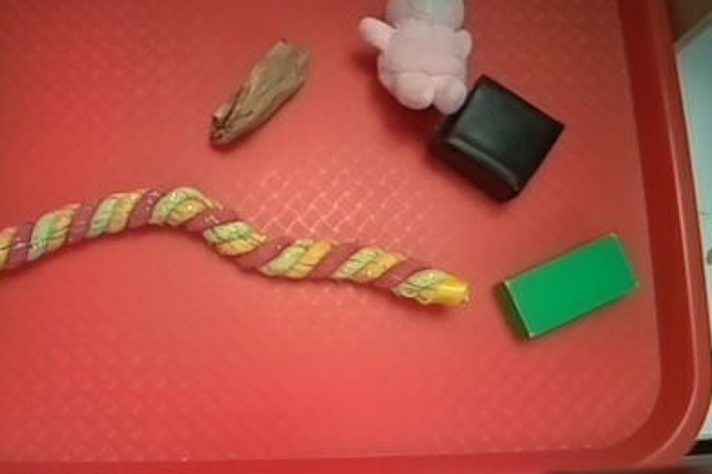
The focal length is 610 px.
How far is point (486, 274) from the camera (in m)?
0.298
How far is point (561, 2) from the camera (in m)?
0.313
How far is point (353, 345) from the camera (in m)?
0.291
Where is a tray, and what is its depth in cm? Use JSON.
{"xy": [62, 77], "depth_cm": 29.9}
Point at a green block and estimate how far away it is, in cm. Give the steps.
Location: (566, 285)
Endpoints: (553, 257), (581, 318)
Span in the image = sqrt((581 - 553)^2 + (318 - 257)^2) = 67 px
Real span: about 3.3 cm
Distance from the camera = focal length * real span / span in the image = 610 * 3.3 / 67 = 30.0 cm
